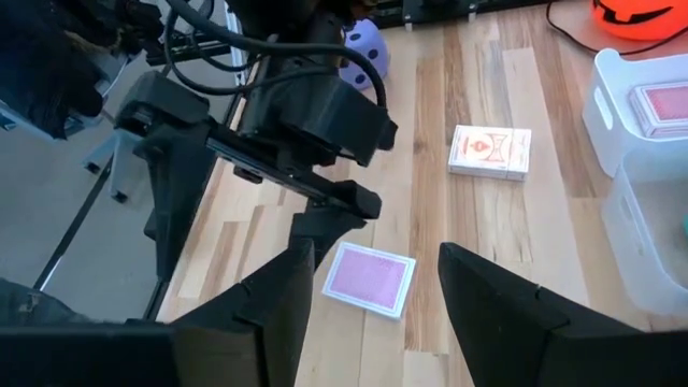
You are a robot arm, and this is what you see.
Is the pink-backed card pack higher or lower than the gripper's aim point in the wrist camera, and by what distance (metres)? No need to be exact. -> down by 0.17 metres
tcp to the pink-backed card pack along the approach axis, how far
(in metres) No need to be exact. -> 0.24 metres
